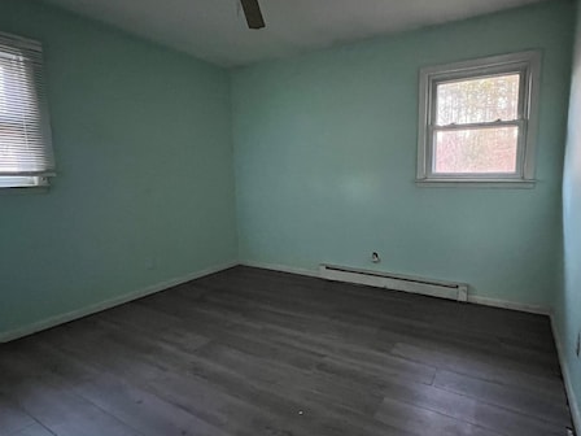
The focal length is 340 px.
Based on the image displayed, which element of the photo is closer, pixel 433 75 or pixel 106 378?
pixel 106 378

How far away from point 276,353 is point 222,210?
8.00ft

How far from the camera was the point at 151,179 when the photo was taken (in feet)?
11.7

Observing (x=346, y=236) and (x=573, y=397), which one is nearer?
(x=573, y=397)

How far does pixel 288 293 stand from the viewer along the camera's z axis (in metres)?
3.40

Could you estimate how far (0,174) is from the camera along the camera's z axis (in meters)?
2.63

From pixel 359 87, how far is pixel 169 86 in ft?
6.43

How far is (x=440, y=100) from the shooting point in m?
2.93

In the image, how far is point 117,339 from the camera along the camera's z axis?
2.64m

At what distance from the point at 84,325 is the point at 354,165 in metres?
2.77

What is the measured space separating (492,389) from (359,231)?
2024mm

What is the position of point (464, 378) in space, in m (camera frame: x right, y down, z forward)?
(1.02, 0.93, 1.84)

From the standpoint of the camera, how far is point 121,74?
10.7 feet

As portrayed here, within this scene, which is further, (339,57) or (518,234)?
(339,57)

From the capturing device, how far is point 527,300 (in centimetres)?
263

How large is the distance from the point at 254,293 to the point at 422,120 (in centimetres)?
234

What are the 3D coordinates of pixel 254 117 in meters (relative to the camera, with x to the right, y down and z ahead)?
(-0.40, -1.22, 4.17)

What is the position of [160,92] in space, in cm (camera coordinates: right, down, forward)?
(-128, -126, 357)

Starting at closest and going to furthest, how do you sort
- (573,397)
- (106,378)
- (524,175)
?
(573,397) → (106,378) → (524,175)

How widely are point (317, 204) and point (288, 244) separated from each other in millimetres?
648

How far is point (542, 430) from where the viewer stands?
55.5 inches

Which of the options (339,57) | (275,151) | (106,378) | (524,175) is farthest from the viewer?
(275,151)

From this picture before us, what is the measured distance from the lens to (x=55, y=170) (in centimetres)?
290
